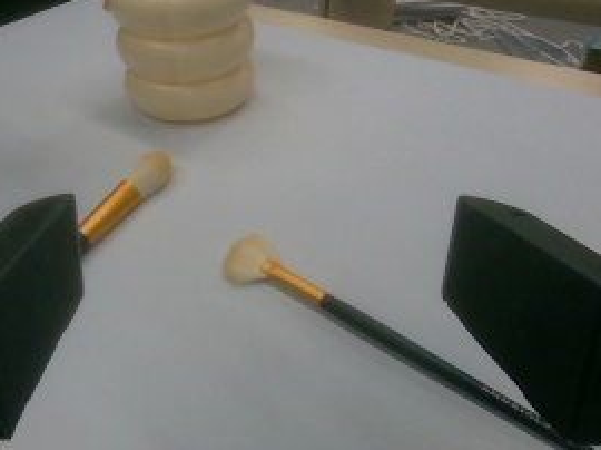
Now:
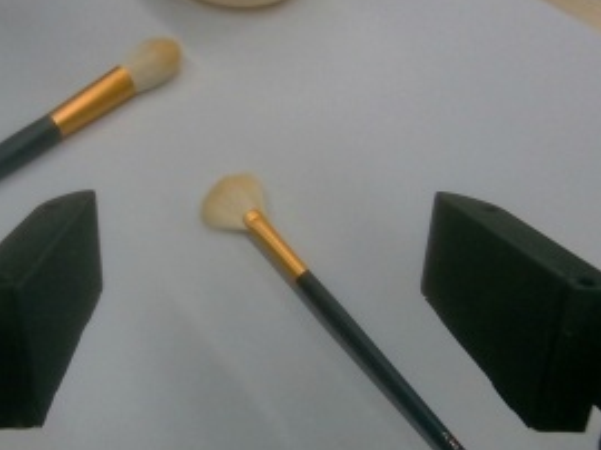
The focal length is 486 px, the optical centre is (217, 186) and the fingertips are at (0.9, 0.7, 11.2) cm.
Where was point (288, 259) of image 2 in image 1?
[307, 289]
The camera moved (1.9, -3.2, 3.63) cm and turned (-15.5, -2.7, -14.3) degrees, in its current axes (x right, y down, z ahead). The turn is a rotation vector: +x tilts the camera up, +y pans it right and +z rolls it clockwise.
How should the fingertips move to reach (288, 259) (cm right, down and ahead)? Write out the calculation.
In image 1: (307, 289)
Lens distortion: small
Without the rotation = (307, 289) rotated by (15.5, 2.7, 14.3) degrees = (317, 179)
Disparity in y = 179 - 259 = -80 px
Pixels from centre = 179 - 186 = -7 px
Depth = (focal length * move down - pixels from centre * move ahead) / disparity = (486 * (-3.2) - (-7) * 3.63) / (-80) = (-1555.2 - (-25.41)) / (-80) = -1529.79 / (-80) = 19.1 cm
Right of the camera = (x - centre x) * depth / focal length = (288 - 217) * 19.1 / 486 = 2.8 cm
Down from the camera = (y - centre y) * depth / focal length = (259 - 186) * 19.1 / 486 = 2.9 cm
Offset = (right, down, depth) - fingertips = (2.8, 2.9, 19.1) - (0.9, 0.7, 11.2) = (1.9, 2.2, 7.9) cm
Between the fingers? no
